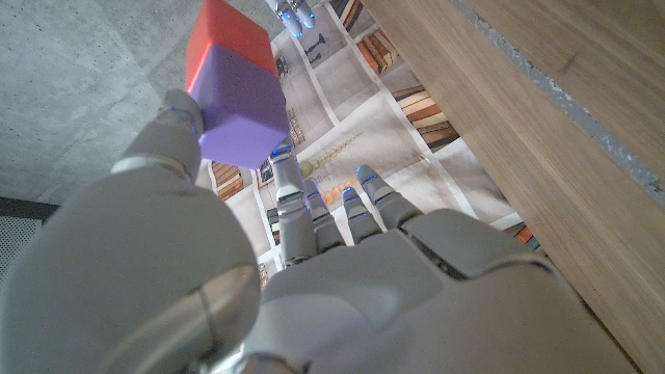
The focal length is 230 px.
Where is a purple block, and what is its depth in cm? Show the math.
Position in the image: (236, 91)
Edges: (192, 92), (288, 133)
Apparent size = sqrt((288 - 192)^2 + (133 - 92)^2) = 104 px
Physical size: about 5.5 cm
Distance = focal length * physical size / apparent size = 230 * 5.5 / 104 = 12.2 cm
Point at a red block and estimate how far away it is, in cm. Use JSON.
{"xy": [224, 29], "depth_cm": 13.1}
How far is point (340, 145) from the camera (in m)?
0.64
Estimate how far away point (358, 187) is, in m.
0.57
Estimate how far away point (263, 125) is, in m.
0.12
